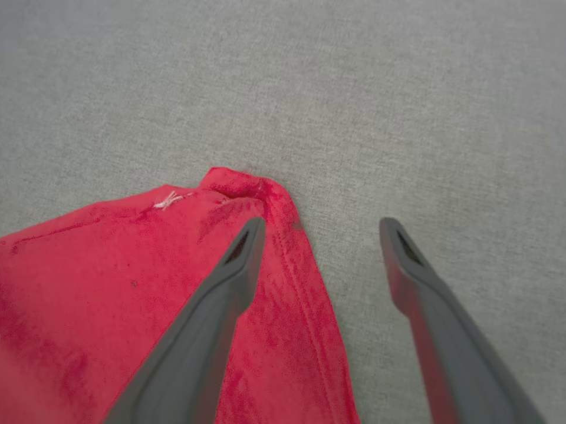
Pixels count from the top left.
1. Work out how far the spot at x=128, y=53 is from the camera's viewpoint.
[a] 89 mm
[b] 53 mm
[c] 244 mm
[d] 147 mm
c
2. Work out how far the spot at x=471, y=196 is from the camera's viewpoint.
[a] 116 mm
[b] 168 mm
b
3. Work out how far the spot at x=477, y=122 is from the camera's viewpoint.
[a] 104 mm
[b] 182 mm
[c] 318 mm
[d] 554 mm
b
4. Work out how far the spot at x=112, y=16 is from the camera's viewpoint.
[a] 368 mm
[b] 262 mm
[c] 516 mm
b
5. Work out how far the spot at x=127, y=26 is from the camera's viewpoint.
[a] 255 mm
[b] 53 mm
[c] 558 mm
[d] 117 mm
a
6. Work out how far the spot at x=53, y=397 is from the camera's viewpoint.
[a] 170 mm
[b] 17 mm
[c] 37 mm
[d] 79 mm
a
